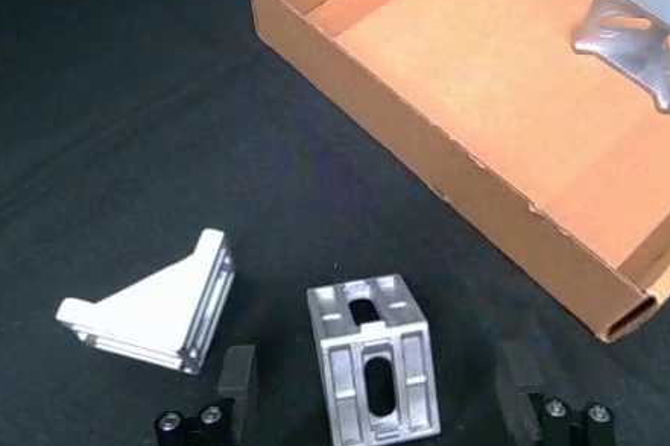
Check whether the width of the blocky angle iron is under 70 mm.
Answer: yes
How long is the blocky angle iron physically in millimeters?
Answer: 53 mm
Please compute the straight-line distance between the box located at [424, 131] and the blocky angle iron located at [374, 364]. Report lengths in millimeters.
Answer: 84 mm
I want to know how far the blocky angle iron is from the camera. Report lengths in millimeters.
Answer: 188 mm
